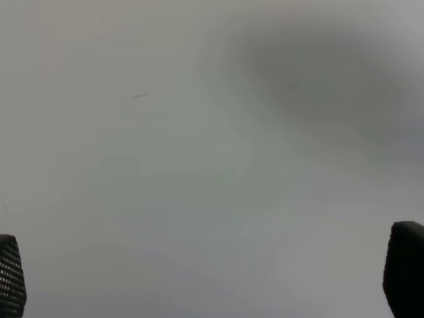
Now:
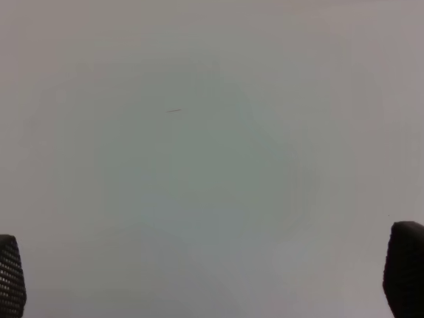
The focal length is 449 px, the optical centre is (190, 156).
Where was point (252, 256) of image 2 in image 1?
[227, 239]
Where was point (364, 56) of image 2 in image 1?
[326, 28]
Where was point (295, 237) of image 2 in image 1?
[269, 216]
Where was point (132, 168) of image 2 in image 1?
[100, 159]
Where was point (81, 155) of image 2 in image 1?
[46, 149]
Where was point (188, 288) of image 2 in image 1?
[166, 275]
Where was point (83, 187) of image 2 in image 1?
[51, 182]
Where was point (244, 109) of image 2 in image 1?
[211, 90]
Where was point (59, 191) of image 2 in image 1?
[26, 189]
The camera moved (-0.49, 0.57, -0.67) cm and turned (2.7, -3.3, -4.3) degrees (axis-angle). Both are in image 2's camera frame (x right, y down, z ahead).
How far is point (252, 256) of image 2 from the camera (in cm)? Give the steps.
Match in image 1: (227, 239)
Lens distortion: small
Corrected for the turn = (227, 239) rotated by (-2.7, 3.3, 4.3) degrees = (246, 265)
Shift in y = 265 - 256 = 9 px, too small to triangulate
Depth by eye ~ 37.7 cm
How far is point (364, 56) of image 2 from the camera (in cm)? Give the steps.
Match in image 1: (326, 28)
Lens distortion: small
Corrected for the turn = (326, 28) rotated by (-2.7, 3.3, 4.3) degrees = (362, 60)
Shift in y = 60 - 56 = 4 px, too small to triangulate
Depth by eye ~ 49.5 cm
